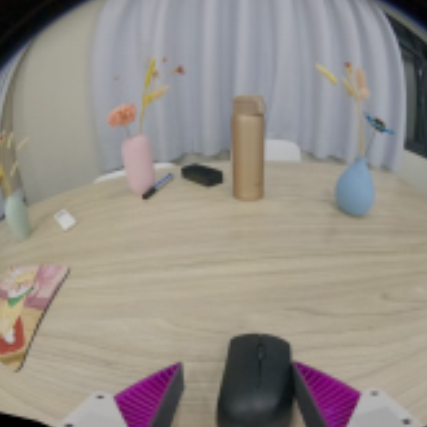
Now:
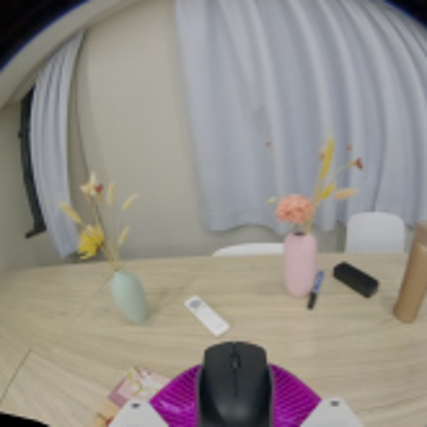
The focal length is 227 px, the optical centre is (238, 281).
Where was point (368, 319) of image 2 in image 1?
[201, 200]
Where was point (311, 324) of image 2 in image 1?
[141, 208]
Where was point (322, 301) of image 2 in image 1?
[160, 193]
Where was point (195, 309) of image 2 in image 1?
[59, 217]
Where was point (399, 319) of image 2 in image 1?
[238, 198]
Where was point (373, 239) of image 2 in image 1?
hidden
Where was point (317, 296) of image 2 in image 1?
[157, 190]
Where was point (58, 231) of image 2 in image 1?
out of view
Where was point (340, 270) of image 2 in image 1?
[189, 171]
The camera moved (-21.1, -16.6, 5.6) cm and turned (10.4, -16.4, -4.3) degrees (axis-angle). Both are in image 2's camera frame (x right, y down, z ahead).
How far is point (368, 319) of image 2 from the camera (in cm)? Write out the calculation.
Match in image 1: (201, 200)
Lens distortion: too large to triangulate
Depth by eye ≈ 41.9 cm
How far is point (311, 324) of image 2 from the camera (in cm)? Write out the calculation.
Match in image 1: (141, 208)
Lens distortion: too large to triangulate
Depth by eye ≈ 43.5 cm
